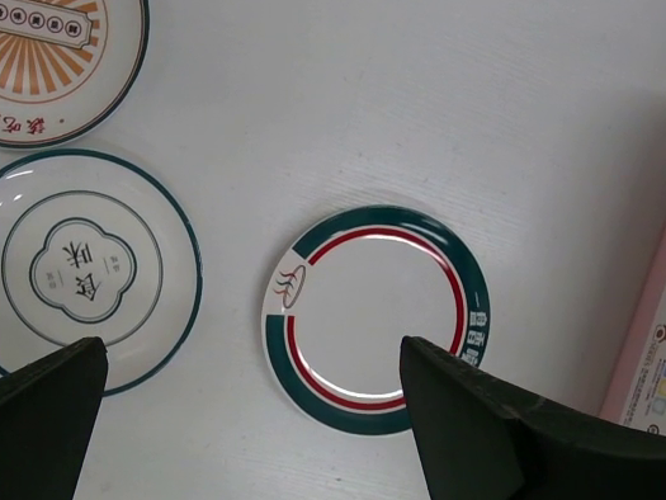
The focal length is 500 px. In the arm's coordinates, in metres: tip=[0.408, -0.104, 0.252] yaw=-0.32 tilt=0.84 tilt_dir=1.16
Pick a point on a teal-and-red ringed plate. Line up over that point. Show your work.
Teal-and-red ringed plate: at (373, 319)
Going straight down, the gripper lands at: (233, 298)
Error right in the image ≈ 0.110 m
Error up in the image ≈ -0.018 m
Image right, in the arm's axes = (cos(yaw), sin(yaw)) = (cos(-0.32), sin(-0.32)) = (0.949, -0.315)
Image up, in the arm's axes = (-sin(yaw), cos(yaw)) = (0.315, 0.949)
Move = error right · image right + error up · image up = 0.110 · (0.949, -0.315) + (-0.018) · (0.315, 0.949) = (0.099, -0.052) m
New position = tip + move = (0.408, -0.104) + (0.099, -0.052) = (0.507, -0.156) m
Distance to move = √(0.099² + (-0.052)²) = 0.112 m
Lined up to begin with (within 0.02 m)? 0.112 ≥ 0.02, so no
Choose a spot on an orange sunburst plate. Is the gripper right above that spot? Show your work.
Orange sunburst plate: at (12, 46)
Going straight down, the gripper lands at: (233, 298)
Error right in the image ≈ -0.154 m
Error up in the image ≈ 0.182 m
Image right, in the arm's axes = (cos(yaw), sin(yaw)) = (cos(-0.32), sin(-0.32)) = (0.949, -0.315)
Image up, in the arm's axes = (-sin(yaw), cos(yaw)) = (0.315, 0.949)
Move = error right · image right + error up · image up = -0.154 · (0.949, -0.315) + 0.182 · (0.315, 0.949) = (-0.089, 0.221) m
New position = tip + move = (0.408, -0.104) + (-0.089, 0.221) = (0.319, 0.117) m
Distance to move = √((-0.089)² + 0.221²) = 0.238 m
Lined up (within 0.02 m)? 0.238 ≥ 0.02, so no
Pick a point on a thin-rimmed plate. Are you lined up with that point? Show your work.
Thin-rimmed plate: at (75, 268)
Going straight down, the gripper lands at: (233, 298)
Error right in the image ≈ -0.117 m
Error up in the image ≈ 0.025 m
Image right, in the arm's axes = (cos(yaw), sin(yaw)) = (cos(-0.32), sin(-0.32)) = (0.949, -0.315)
Image up, in the arm's axes = (-sin(yaw), cos(yaw)) = (0.315, 0.949)
Move = error right · image right + error up · image up = -0.117 · (0.949, -0.315) + 0.025 · (0.315, 0.949) = (-0.103, 0.061) m
New position = tip + move = (0.408, -0.104) + (-0.103, 0.061) = (0.305, -0.043) m
Distance to move = √((-0.103)² + 0.061²) = 0.120 m
Lined up (within 0.02 m)? 0.120 ≥ 0.02, so no
